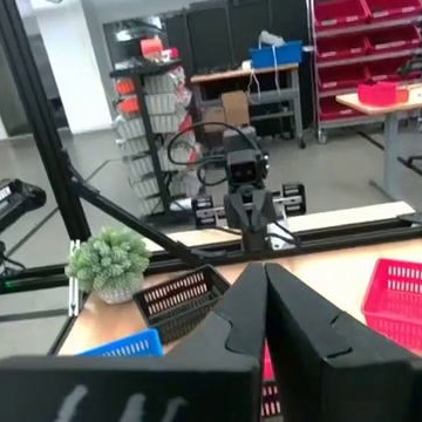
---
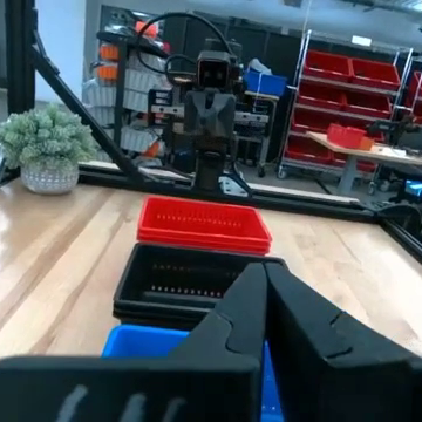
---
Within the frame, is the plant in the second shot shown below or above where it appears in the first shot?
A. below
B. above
B
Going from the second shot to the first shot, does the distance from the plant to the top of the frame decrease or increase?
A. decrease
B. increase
B
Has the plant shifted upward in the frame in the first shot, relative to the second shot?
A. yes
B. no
B
